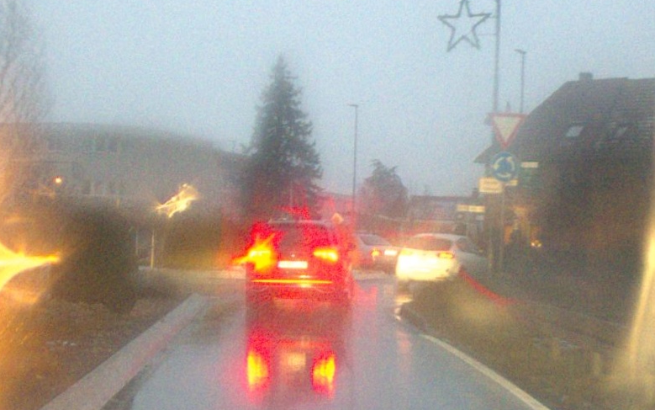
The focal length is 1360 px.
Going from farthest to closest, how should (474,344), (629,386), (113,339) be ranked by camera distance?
(474,344)
(113,339)
(629,386)

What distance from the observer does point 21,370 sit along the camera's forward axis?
12600 millimetres

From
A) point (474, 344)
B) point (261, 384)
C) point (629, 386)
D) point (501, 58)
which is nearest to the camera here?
point (629, 386)

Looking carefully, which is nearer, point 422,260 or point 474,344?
point 474,344

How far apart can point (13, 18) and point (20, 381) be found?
298 cm

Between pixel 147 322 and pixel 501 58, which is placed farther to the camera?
pixel 501 58

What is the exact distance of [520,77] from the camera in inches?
1084

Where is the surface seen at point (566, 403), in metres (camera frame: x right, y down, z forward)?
(2.11, 1.67, 11.89)

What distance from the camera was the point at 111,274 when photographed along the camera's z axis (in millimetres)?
19498

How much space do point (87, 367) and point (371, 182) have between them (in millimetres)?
63835

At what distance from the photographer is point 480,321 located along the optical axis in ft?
69.2

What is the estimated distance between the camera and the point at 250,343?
2437 cm

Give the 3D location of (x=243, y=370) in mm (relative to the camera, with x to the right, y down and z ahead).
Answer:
(-1496, 2813, 24254)

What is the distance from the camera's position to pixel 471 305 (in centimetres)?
2518

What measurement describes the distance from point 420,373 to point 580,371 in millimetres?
12636

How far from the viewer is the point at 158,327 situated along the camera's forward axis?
18.8 m

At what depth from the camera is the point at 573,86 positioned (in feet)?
89.2

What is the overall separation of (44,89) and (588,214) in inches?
688

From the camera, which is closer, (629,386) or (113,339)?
(629,386)

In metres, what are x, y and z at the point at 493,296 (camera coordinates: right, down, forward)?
(3.39, 1.78, 27.41)

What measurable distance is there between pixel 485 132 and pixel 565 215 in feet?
7.51

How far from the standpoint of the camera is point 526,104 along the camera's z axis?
27.5 m

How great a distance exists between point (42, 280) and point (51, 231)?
0.45m
